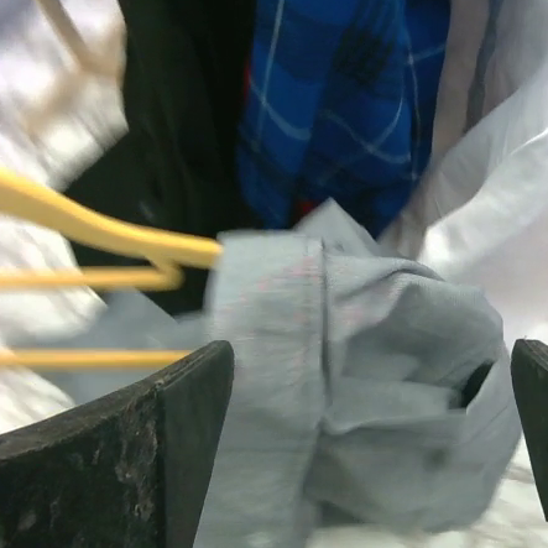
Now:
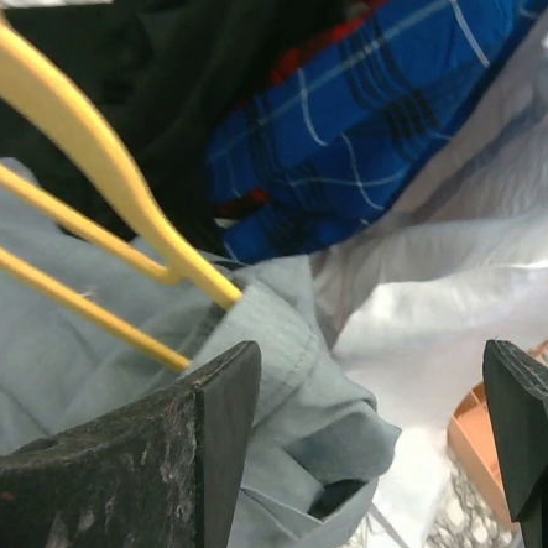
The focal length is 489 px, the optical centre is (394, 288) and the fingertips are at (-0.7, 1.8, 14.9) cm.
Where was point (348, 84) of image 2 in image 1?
[284, 69]
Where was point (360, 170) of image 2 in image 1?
[362, 135]
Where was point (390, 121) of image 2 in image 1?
[349, 75]
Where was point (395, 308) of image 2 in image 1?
[448, 243]
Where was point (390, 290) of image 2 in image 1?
[437, 228]
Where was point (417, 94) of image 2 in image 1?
[350, 33]
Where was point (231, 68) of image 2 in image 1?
[198, 118]
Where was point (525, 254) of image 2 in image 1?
[534, 124]
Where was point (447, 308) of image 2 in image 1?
[491, 219]
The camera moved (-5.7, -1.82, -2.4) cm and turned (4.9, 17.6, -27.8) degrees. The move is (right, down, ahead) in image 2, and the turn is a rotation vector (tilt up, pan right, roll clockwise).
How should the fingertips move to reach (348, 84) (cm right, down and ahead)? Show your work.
Match in image 1: (284, 69)
Lens distortion: small
Corrected for the turn = (284, 69) rotated by (-4.9, -17.6, 27.8) degrees = (241, 37)
Disparity in x = 241 - 348 = -107 px
Pixels from centre = 241 - 394 = -153 px
Depth = (focal length · move right - pixels from centre · move ahead) / disparity = (489 · (-5.7) - (-153) · (-2.4)) / (-107) = (-2787.3 - 367.2) / (-107) = -3154.5 / (-107) = 29.5 cm
Right of the camera = (x - centre x) · depth / focal length = (348 - 394) · 29.5 / 489 = -2.8 cm
Down from the camera = (y - centre y) · depth / focal length = (84 - 288) · 29.5 / 489 = -12.3 cm
Offset = (right, down, depth) - fingertips = (-2.8, -12.3, 29.5) - (-0.7, 1.8, 14.9) = (-2.1, -14.1, 14.6) cm
Between the fingers? no
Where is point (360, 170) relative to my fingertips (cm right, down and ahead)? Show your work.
Match in image 1: (362, 135)
Lens distortion: small
Corrected for the turn = (362, 135) rotated by (-4.9, -17.6, 27.8) degrees = (281, 139)
Disparity in x = 281 - 360 = -79 px
Pixels from centre = 281 - 394 = -113 px
Depth = (focal length · move right - pixels from centre · move ahead) / disparity = (489 · (-5.7) - (-113) · (-2.4)) / (-79) = (-2787.3 - 271.2) / (-79) = -3058.5 / (-79) = 38.7 cm
Right of the camera = (x - centre x) · depth / focal length = (360 - 394) · 38.7 / 489 = -2.7 cm
Down from the camera = (y - centre y) · depth / focal length = (170 - 288) · 38.7 / 489 = -9.3 cm
Offset = (right, down, depth) - fingertips = (-2.7, -9.3, 38.7) - (-0.7, 1.8, 14.9) = (-2.0, -11.1, 23.8) cm
Between the fingers? no
